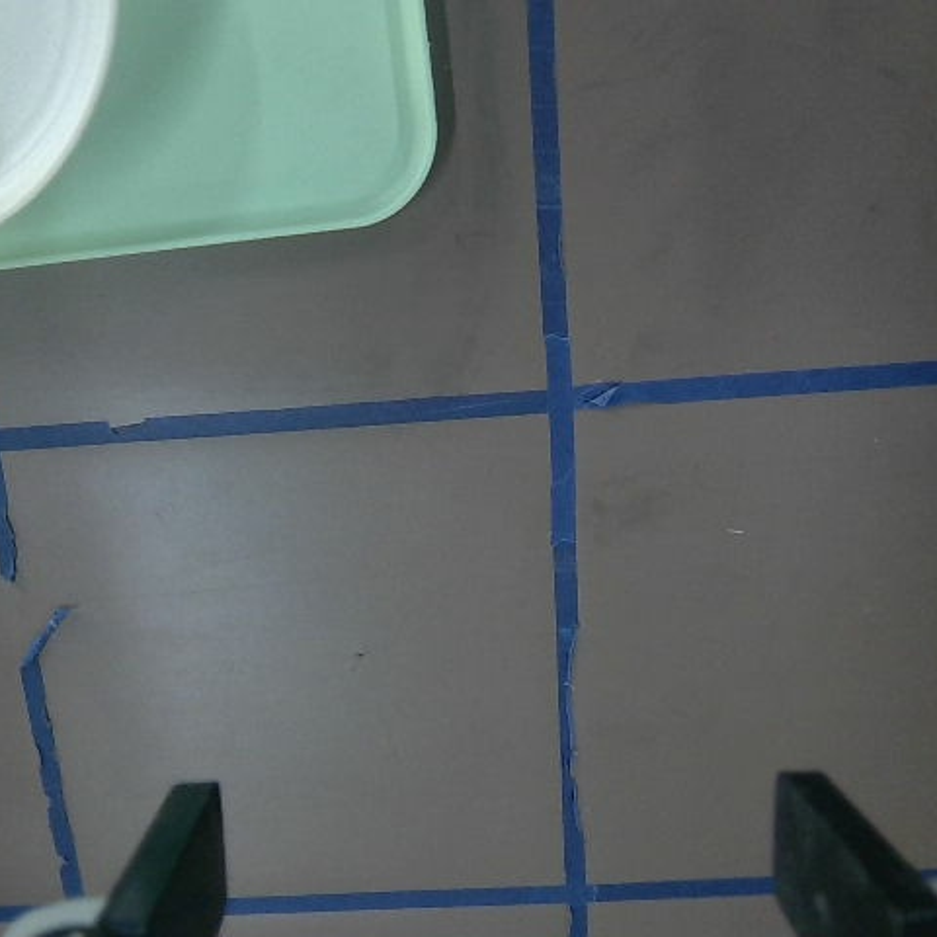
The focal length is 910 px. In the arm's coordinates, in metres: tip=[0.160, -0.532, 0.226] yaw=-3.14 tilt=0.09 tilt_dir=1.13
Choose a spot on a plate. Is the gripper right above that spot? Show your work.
Plate: at (24, 59)
Going straight down, the gripper lands at: (477, 508)
Gap right in the picture ~ -0.172 m
Gap up in the picture ~ 0.182 m
Picture right, in the arm's axes = (cos(yaw), sin(yaw)) = (cos(-3.14), sin(-3.14)) = (-1.000, -0.002)
Picture up, in the arm's axes = (-sin(yaw), cos(yaw)) = (0.002, -1.000)
Move = gap right * picture right + gap up * picture up = -0.172 * (-1.000, -0.002) + 0.182 * (0.002, -1.000) = (0.172, -0.182) m
Target = tip + move = (0.160, -0.532) + (0.172, -0.182) = (0.332, -0.714) m
Distance to move = sqrt(0.172**2 + (-0.182)**2) = 0.250 m
Lined up (within 0.02 m)? 0.250 >= 0.02, so no
